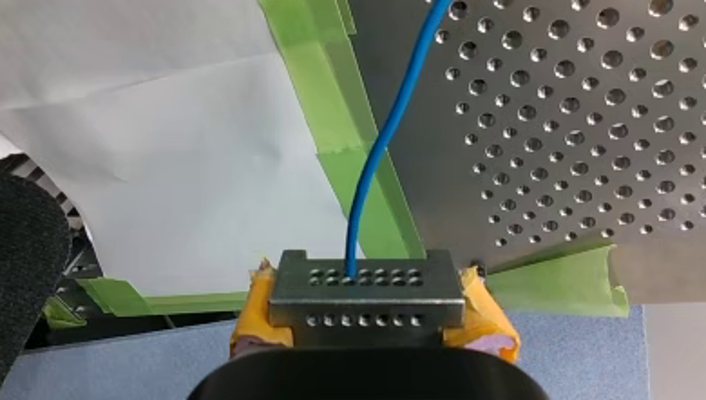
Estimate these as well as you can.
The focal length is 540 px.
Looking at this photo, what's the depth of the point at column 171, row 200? 40.3 cm
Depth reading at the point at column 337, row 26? 27.1 cm
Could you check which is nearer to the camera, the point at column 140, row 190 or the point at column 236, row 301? the point at column 140, row 190
